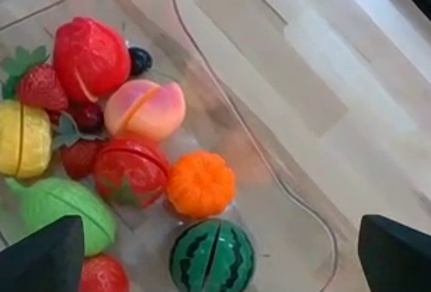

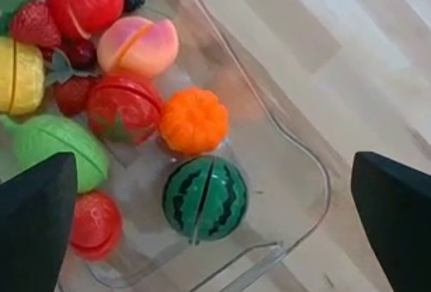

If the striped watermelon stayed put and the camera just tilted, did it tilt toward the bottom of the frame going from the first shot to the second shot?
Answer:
yes
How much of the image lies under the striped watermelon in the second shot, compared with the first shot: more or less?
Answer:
more
